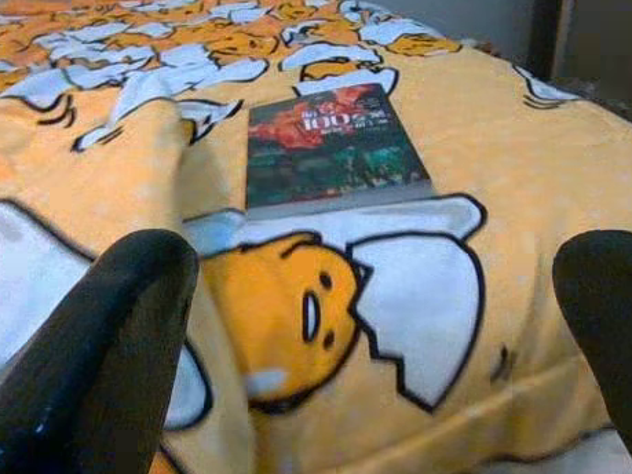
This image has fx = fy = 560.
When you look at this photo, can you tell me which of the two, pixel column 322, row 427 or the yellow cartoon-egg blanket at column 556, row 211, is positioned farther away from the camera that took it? the yellow cartoon-egg blanket at column 556, row 211
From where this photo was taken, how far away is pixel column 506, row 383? 350 mm
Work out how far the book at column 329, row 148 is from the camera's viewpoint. 477 mm
